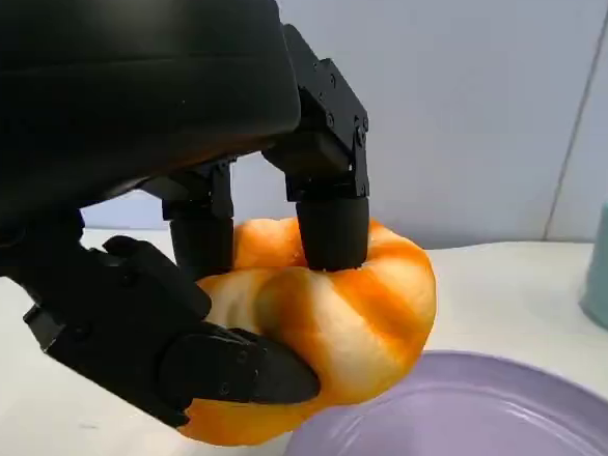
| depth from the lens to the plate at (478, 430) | 22.7 centimetres |
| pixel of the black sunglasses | Not visible |
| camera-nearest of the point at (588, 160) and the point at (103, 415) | The point at (103, 415) |
